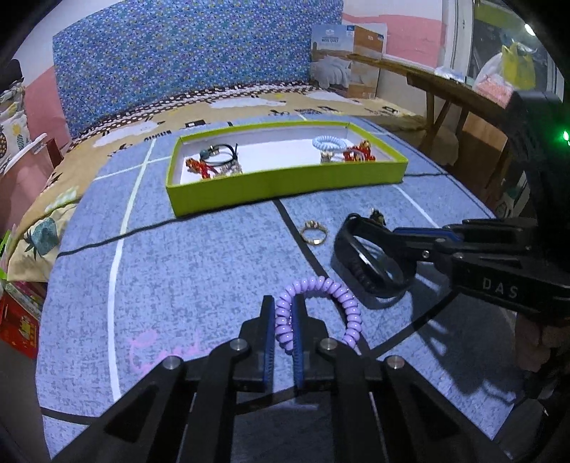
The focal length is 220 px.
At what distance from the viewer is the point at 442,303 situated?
133 mm

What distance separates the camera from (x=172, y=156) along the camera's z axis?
0.212 metres

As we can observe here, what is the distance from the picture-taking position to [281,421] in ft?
0.280

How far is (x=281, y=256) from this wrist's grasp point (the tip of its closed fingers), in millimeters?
41

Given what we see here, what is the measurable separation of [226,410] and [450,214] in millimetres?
293

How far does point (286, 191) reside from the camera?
20.8cm

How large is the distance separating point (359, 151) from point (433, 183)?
126mm

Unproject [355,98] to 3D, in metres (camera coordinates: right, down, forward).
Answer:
(0.458, -0.913, 1.087)

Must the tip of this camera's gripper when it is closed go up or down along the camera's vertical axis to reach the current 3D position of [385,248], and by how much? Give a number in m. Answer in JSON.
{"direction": "up", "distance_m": 0.032}

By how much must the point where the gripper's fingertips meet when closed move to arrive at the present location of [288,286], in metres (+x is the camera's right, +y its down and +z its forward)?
(0.004, -0.008, 0.005)

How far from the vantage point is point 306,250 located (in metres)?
0.168

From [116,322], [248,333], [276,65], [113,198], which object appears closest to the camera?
[248,333]

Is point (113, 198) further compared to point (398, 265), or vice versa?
point (113, 198)

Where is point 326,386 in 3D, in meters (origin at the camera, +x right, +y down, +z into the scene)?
(0.015, 0.048, 0.061)

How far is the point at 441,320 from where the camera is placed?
0.123 metres

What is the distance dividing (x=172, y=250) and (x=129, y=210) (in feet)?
0.311

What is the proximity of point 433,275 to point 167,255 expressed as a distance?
218 mm

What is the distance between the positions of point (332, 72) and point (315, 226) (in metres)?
1.398

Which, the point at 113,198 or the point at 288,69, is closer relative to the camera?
the point at 113,198

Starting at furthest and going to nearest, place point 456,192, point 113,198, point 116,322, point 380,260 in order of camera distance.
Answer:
1. point 456,192
2. point 113,198
3. point 380,260
4. point 116,322

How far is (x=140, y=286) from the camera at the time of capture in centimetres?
13.6

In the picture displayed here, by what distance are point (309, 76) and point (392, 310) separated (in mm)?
1664

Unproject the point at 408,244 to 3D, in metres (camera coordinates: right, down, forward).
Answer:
(0.083, 0.000, 0.127)

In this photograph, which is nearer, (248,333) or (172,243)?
(248,333)

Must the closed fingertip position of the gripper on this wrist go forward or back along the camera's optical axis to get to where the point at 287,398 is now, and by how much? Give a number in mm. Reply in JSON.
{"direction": "back", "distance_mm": 36}

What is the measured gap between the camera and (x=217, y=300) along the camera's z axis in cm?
13.6

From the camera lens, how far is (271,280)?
148 millimetres
